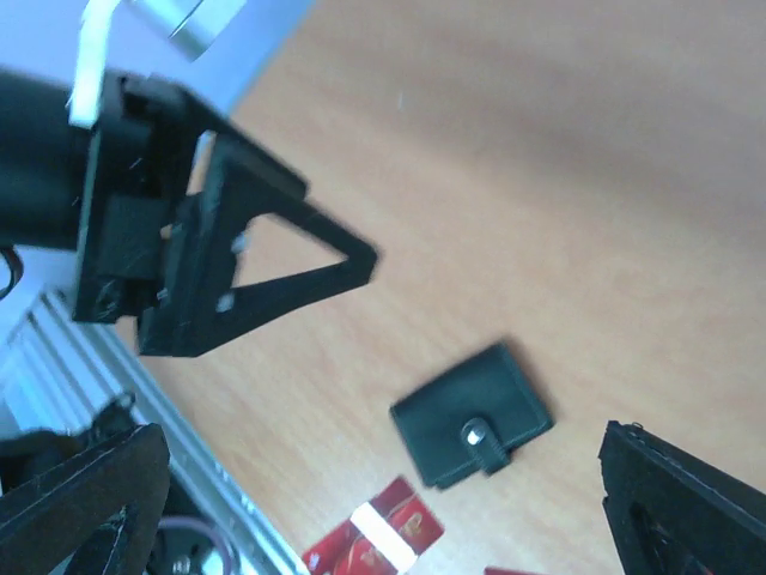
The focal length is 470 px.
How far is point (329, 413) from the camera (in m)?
0.415
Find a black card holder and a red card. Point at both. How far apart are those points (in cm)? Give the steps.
Black card holder: pixel (461, 424), depth ≈ 35.2 cm
Red card: pixel (344, 551), depth ≈ 37.6 cm
Offset across the image ≈ 14.2 cm
Depth offset = 37.6 − 35.2 = 2.4 cm
Distance = √(offset across the image² + depth offset²) = √(14.2² + 2.4²) = 14.4 cm
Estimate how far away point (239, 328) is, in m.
0.157
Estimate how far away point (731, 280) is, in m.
0.329
